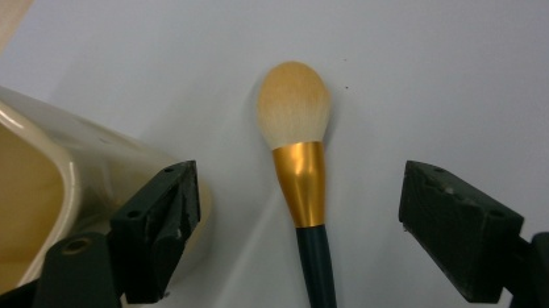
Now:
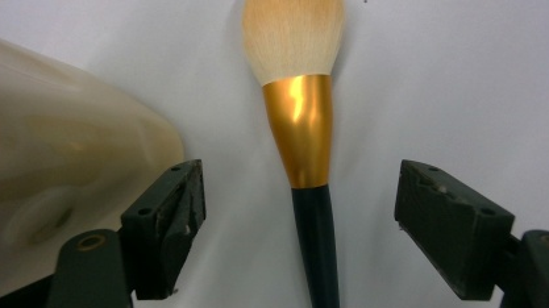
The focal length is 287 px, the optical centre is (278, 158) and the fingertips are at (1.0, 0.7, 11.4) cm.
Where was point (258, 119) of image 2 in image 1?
[269, 176]
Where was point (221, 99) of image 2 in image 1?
[241, 160]
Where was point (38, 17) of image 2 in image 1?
[109, 103]
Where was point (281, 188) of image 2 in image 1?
[287, 229]
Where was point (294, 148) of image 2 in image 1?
[296, 196]
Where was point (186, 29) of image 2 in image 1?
[215, 110]
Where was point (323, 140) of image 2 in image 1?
[319, 190]
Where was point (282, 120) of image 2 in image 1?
[287, 175]
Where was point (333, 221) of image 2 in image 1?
[331, 257]
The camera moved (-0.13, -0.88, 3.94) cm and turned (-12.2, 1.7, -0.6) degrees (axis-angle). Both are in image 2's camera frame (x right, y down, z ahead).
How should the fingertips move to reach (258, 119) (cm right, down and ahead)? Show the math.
In image 1: (269, 176)
Lens distortion: small
With the camera's turn undone = (269, 176) rotated by (12.2, -1.7, 0.6) degrees = (260, 114)
Disparity in y = 114 - 119 = -5 px, too small to triangulate
Depth ≈ 14.1 cm
Right of the camera = (x - centre x) * depth / focal length = (258 - 278) * 14.1 / 287 = -1.0 cm
Down from the camera = (y - centre y) * depth / focal length = (119 - 158) * 14.1 / 287 = -1.9 cm
From the fingertips = (right, down, depth) - fingertips = (-1.0, -1.9, 14.1) - (1.0, 0.7, 11.4) = (-2.0, -2.6, 2.7) cm
Between the fingers? no
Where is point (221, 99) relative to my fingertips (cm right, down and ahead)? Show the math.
In image 1: (241, 160)
Lens distortion: small, but the point shifts too little to triangulate reliably
Depth ≈ 14.3 cm
Right of the camera = (x - centre x) * depth / focal length = (221 - 278) * 14.3 / 287 = -2.8 cm
Down from the camera = (y - centre y) * depth / focal length = (99 - 158) * 14.3 / 287 = -2.9 cm
From the fingertips = (right, down, depth) - fingertips = (-2.8, -2.9, 14.3) - (1.0, 0.7, 11.4) = (-3.8, -3.6, 2.9) cm
Between the fingers? no
